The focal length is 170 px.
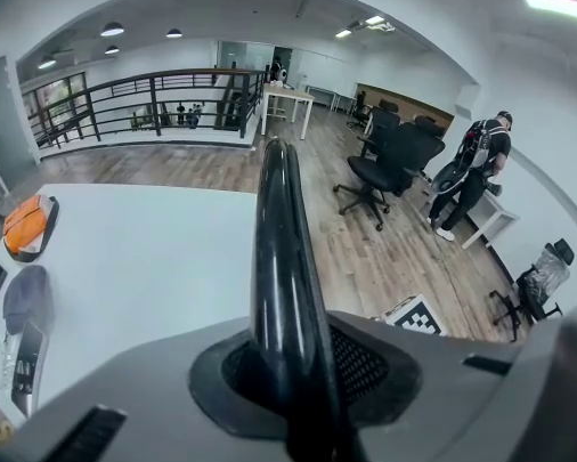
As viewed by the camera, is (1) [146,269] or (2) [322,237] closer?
(1) [146,269]

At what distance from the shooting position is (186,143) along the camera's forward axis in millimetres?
2174

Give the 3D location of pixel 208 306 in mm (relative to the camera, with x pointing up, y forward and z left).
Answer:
(-119, 248, 127)

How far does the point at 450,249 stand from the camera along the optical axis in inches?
63.72

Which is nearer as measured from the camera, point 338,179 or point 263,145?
point 338,179

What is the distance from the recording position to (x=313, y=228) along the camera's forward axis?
1471 mm

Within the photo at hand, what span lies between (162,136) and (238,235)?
2988mm

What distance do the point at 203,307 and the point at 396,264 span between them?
5.066 ft

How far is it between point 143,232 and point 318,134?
3.944 meters

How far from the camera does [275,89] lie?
2.595m

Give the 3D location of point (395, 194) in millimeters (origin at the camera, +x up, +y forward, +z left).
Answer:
(335, 1396, -978)

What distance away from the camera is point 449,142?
2.456m

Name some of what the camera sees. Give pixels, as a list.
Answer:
- black backrest tube (277, 238)

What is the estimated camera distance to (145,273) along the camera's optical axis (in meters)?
0.258

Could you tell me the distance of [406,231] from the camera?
1.682 meters

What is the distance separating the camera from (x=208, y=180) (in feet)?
5.579

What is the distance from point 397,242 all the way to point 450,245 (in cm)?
98.4

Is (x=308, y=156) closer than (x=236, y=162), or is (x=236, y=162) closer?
(x=236, y=162)
